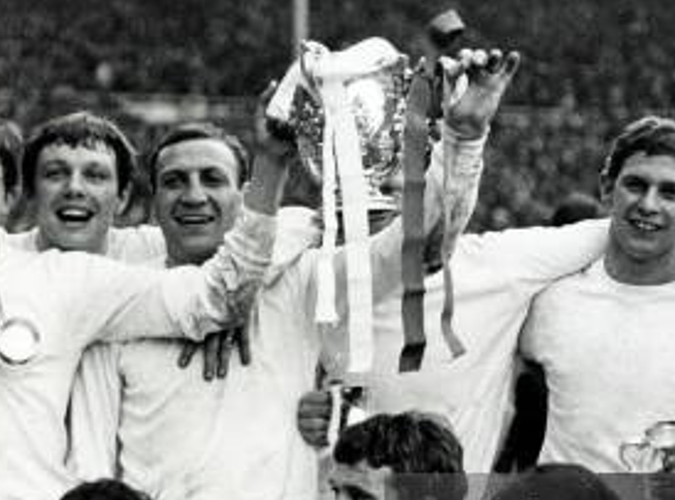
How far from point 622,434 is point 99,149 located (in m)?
1.40

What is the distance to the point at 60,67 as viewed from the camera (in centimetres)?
2533

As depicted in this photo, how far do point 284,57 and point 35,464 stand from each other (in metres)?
22.2

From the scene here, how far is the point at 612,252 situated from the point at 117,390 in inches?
46.8

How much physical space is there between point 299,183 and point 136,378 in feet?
35.5

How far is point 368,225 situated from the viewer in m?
4.37

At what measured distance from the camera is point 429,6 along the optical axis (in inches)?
1112

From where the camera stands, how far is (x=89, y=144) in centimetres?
465

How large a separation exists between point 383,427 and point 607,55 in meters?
24.2

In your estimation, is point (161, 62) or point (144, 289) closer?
point (144, 289)

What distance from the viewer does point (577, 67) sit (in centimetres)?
2738

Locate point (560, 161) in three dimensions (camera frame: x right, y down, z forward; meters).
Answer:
(2.76, -1.10, 24.50)

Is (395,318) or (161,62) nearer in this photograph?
(395,318)

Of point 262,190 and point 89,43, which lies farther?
point 89,43

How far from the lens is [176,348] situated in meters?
4.45

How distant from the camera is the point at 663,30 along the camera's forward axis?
28620mm

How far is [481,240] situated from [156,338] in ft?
2.79

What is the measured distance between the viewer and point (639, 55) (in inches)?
1097

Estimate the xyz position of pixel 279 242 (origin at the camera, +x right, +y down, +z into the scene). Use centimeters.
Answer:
(-14, -2, 469)

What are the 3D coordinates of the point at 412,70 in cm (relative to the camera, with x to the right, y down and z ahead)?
(16, -39, 431)

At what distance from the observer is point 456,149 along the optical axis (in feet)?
13.7
